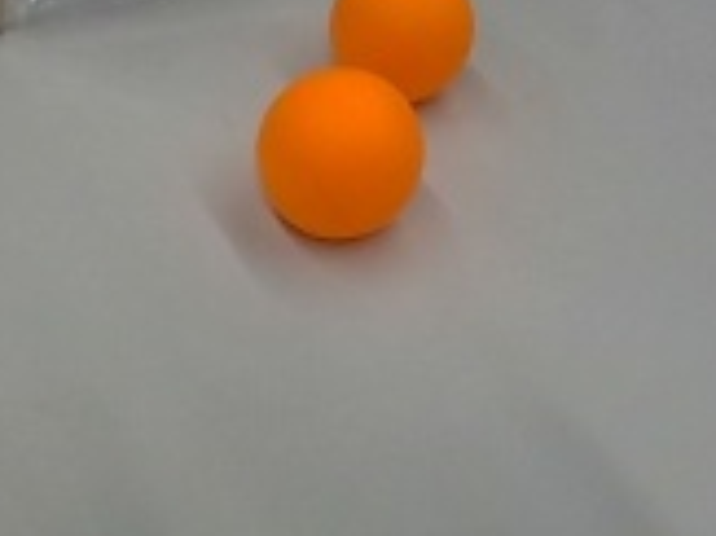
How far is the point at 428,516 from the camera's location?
192 mm

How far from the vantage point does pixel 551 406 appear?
0.215 meters

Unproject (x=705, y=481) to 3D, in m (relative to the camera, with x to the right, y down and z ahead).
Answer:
(0.076, 0.047, 0.209)

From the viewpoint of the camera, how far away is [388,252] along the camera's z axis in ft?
0.778

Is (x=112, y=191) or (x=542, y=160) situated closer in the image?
(x=112, y=191)

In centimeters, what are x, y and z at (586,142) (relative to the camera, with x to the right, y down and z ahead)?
(6.6, -3.6, 27.8)

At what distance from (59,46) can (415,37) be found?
10.0 centimetres

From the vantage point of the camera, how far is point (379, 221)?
225mm

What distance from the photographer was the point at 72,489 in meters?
0.183

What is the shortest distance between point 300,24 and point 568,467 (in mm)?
159

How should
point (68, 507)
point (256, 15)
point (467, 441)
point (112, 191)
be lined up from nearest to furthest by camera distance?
point (68, 507) < point (467, 441) < point (112, 191) < point (256, 15)

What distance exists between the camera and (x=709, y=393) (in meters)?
0.225

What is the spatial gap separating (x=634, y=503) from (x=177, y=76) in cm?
16.4

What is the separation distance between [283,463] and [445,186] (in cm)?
9.5

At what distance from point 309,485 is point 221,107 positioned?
0.115 metres

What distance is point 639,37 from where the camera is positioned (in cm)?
31.9

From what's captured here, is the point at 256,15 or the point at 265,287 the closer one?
the point at 265,287

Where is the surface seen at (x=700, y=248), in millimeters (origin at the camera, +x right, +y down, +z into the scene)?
(91, -5, 257)

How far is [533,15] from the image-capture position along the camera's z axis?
316mm

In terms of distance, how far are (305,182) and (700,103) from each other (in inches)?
5.86

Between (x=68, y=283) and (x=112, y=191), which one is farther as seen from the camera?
(x=112, y=191)

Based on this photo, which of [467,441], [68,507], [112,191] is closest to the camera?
[68,507]

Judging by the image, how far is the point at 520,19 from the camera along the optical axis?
31.4 cm
